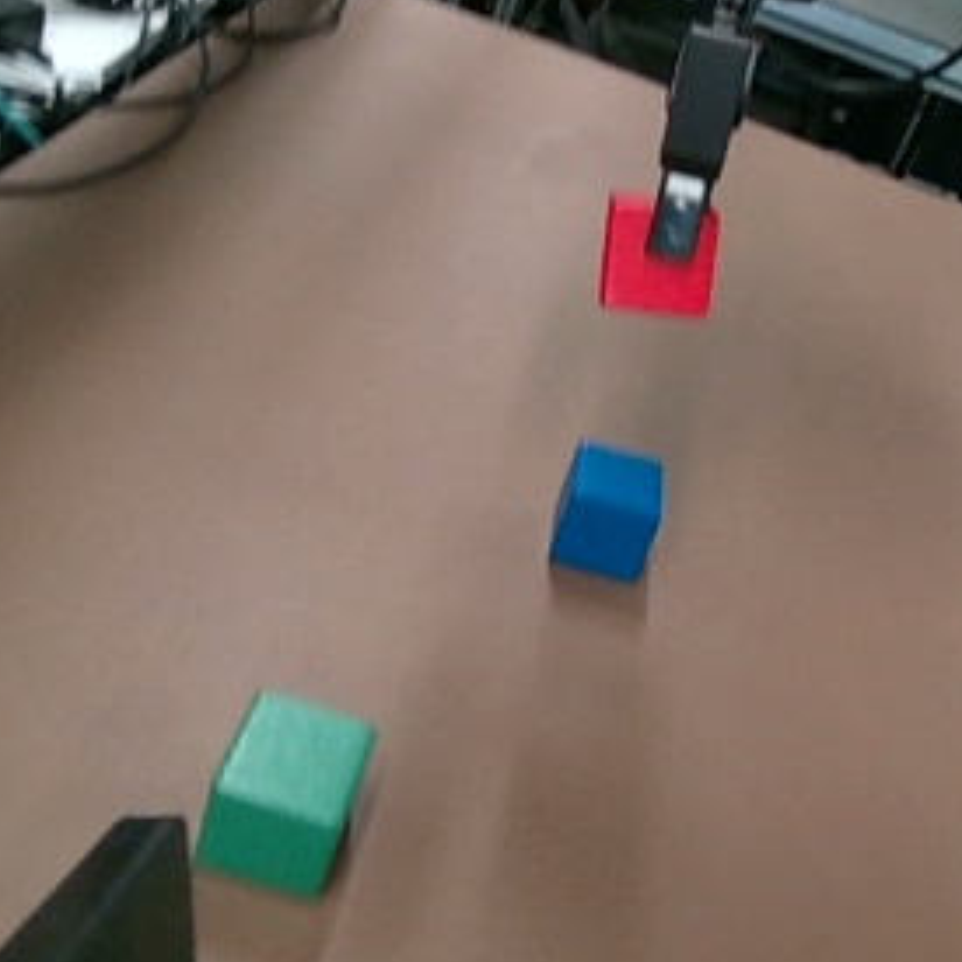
[request] To pick up the block located at (288,781), how wide is it across? Report lengths in cm. No need to be exact. Digits only.
[reply] 5
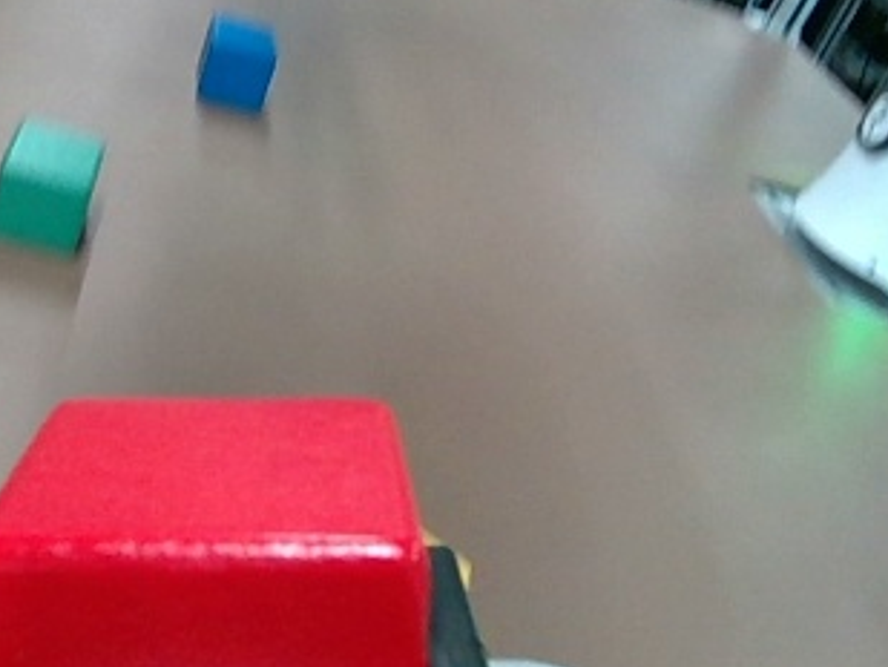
[request] To pick up the cube located at (239,47), how wide is it across? Report lengths in cm. No need to be exact. Digits only.
[reply] 5
